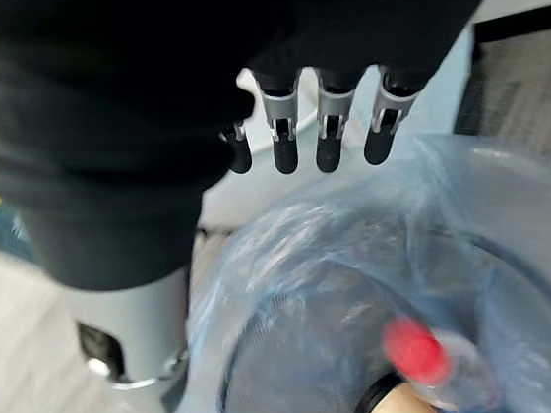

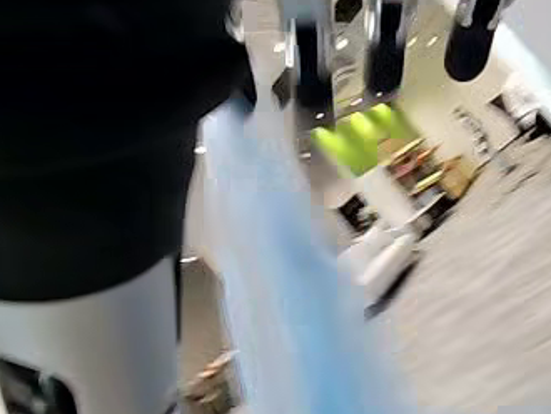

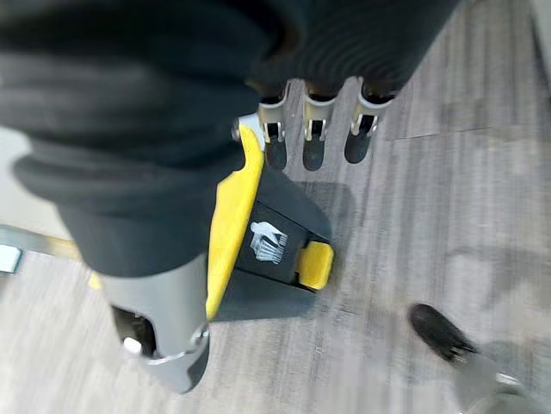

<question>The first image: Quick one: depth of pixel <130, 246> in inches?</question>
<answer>2.6 inches</answer>
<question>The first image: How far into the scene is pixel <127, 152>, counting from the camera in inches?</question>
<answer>2.3 inches</answer>
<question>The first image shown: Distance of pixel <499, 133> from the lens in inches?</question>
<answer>21.1 inches</answer>
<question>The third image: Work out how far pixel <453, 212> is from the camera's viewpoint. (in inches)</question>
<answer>23.9 inches</answer>
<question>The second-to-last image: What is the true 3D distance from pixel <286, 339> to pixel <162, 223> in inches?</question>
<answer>6.5 inches</answer>
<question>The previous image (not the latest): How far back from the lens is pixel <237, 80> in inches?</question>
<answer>2.5 inches</answer>
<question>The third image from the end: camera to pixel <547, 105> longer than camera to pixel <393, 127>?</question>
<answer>yep</answer>
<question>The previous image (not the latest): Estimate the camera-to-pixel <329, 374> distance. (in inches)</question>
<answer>9.0 inches</answer>
